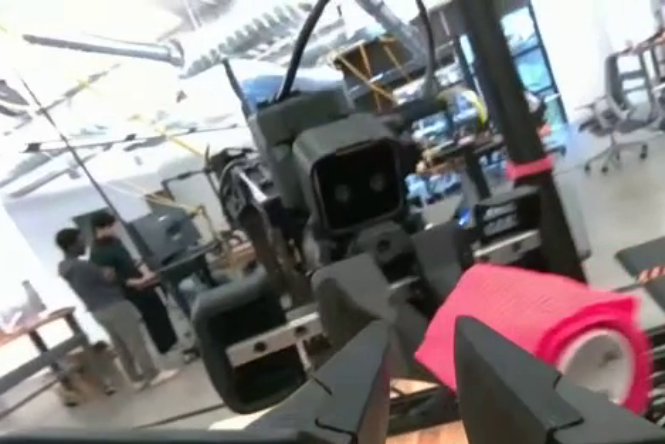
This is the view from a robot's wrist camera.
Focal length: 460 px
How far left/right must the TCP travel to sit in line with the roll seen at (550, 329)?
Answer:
3.5 cm to the right
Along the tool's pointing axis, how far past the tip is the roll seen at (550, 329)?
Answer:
approx. 1.5 cm
